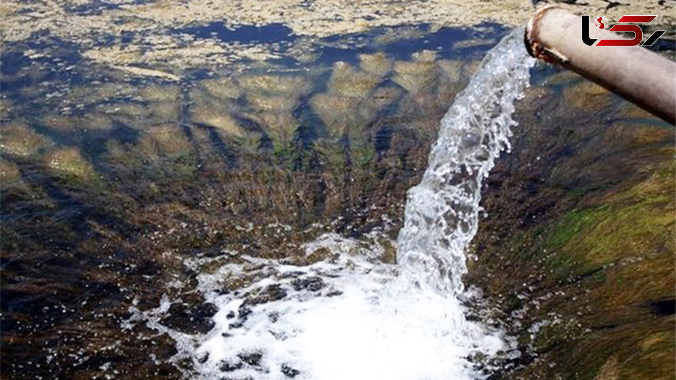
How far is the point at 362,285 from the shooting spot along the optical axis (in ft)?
10.9

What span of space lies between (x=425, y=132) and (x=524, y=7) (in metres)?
2.20

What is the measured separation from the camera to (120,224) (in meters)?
3.67

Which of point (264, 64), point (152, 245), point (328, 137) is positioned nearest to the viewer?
point (152, 245)

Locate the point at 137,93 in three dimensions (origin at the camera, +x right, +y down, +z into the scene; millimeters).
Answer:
(-1375, -659, 4961)

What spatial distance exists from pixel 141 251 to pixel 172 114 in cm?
149

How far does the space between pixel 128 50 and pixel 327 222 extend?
2.69 metres

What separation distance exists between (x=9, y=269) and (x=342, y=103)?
7.79 feet

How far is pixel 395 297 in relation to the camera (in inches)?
127

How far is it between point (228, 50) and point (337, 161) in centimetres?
179

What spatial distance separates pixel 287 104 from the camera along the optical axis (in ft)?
15.9

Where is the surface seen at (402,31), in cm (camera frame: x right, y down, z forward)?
(52, -127, 580)

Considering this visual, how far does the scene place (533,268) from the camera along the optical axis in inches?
127

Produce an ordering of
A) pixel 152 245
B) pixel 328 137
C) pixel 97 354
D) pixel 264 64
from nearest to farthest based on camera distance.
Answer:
1. pixel 97 354
2. pixel 152 245
3. pixel 328 137
4. pixel 264 64

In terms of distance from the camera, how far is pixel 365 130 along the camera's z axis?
454 centimetres

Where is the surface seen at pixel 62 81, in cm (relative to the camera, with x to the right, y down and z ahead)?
(-192, -76, 504)

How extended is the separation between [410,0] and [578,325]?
4.19 metres

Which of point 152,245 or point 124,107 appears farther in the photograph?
point 124,107

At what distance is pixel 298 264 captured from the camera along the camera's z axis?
344cm

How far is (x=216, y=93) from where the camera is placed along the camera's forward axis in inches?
195

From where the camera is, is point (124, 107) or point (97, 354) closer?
point (97, 354)

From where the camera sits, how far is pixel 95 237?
3557 millimetres

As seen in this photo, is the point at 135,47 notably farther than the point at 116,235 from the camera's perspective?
Yes
